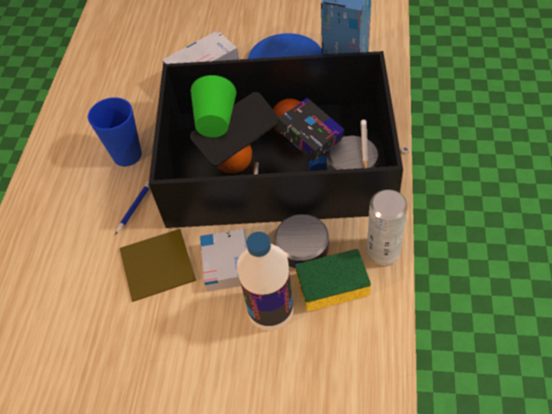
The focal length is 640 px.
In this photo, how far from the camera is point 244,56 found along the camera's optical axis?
1.293 m

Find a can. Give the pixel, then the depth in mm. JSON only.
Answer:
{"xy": [386, 227], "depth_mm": 903}

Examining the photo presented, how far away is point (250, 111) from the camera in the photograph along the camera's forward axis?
1080 millimetres

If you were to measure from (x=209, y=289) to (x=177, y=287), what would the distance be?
53 mm

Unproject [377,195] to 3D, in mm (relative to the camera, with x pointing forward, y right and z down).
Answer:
(909, 144, -17)

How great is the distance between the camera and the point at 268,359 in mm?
923

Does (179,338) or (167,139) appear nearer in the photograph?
(179,338)

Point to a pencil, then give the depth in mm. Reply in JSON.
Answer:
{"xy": [364, 143], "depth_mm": 1028}

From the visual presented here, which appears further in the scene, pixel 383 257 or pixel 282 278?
pixel 383 257

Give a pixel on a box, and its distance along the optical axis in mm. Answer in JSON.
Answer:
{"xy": [310, 129], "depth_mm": 1021}

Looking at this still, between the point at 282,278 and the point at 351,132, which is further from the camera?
the point at 351,132

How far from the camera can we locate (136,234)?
106.5 centimetres

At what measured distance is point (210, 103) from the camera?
1024 mm

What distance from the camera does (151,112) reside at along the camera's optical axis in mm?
1221

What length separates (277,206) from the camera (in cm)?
102.2

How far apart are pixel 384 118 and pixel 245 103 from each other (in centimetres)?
23.6

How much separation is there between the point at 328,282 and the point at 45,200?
0.515 meters

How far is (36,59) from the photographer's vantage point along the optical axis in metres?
2.421

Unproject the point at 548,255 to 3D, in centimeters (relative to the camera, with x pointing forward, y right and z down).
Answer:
(178.8, 77.1, 13.9)

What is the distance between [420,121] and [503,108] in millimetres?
284
